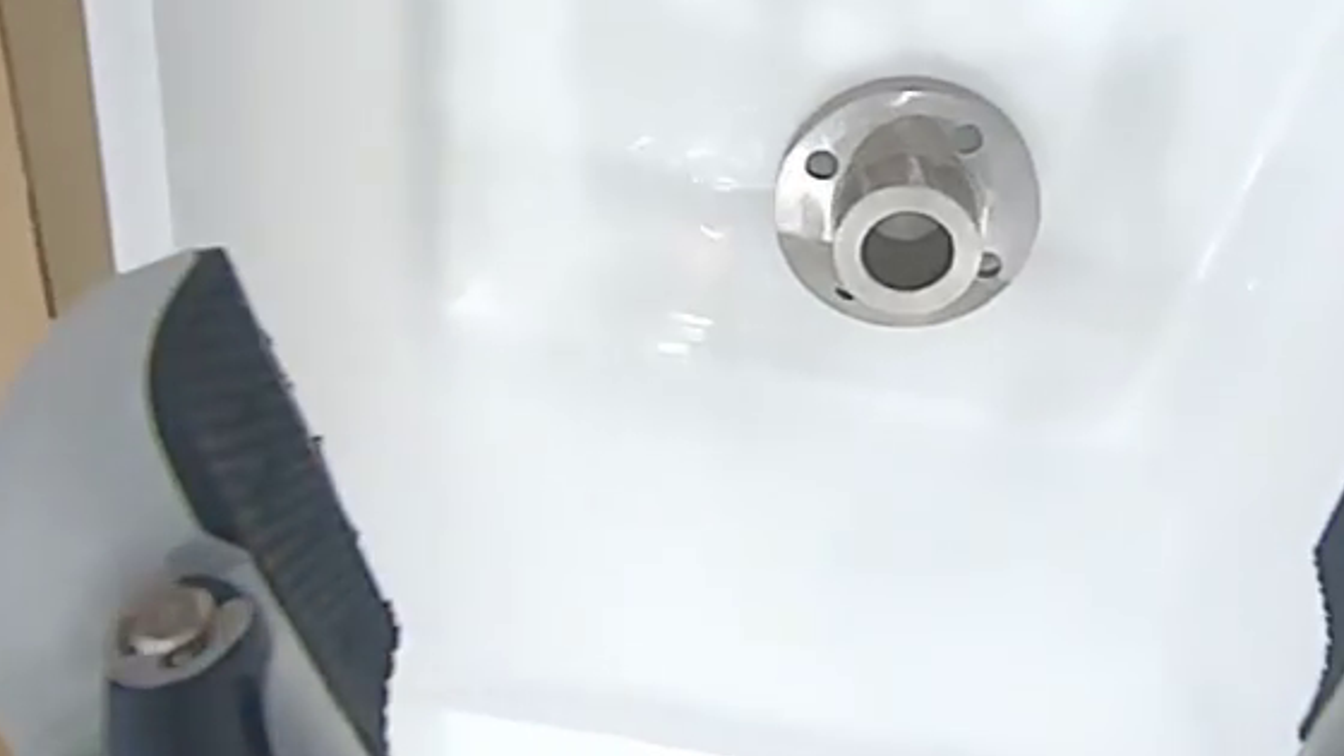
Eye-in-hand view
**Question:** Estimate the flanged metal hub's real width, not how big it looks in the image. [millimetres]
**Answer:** 56 mm

